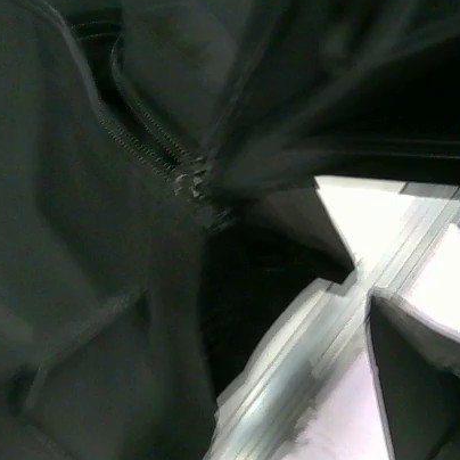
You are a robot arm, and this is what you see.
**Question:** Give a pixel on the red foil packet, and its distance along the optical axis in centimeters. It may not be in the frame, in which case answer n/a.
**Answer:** n/a

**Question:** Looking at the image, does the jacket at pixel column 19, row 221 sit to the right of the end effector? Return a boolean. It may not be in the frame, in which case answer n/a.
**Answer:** false

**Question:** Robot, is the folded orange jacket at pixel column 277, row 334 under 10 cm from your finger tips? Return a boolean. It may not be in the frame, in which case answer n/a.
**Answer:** n/a

